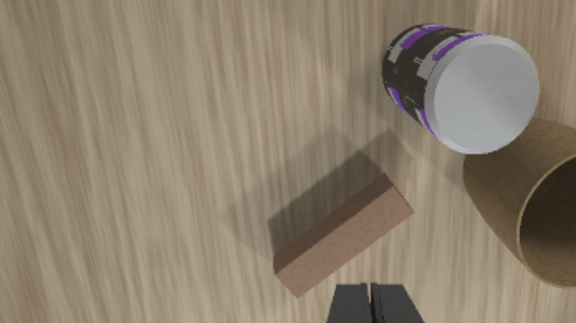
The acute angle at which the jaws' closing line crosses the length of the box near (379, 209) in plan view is 37°.
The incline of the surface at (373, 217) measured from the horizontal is 0°.
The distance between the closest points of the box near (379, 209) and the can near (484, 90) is 5.4 cm.
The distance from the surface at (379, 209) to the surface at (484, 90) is 14.5 cm.
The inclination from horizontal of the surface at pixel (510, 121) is 1°.
